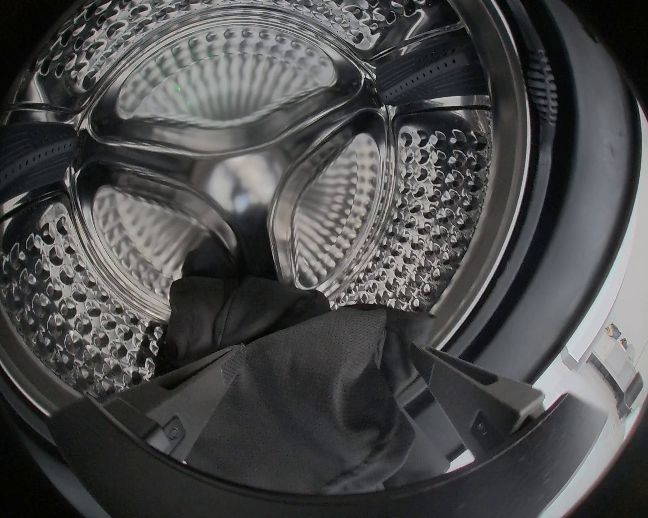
Distance of the point at (438, 116) from the lens?
A: 32 cm
B: 8 cm
C: 65 cm
D: 16 cm
Answer:
D
Distance of the point at (161, 254) from the lens?
A: 6 cm
B: 11 cm
C: 19 cm
Answer:
C
If you measured from the camera, would the point at (305, 136) or the point at (233, 122) be closer?
A: the point at (305, 136)
B: the point at (233, 122)
Answer:
B
What is the depth value of the point at (366, 234)?
A: 77 cm
B: 35 cm
C: 8 cm
D: 16 cm
Answer:
B
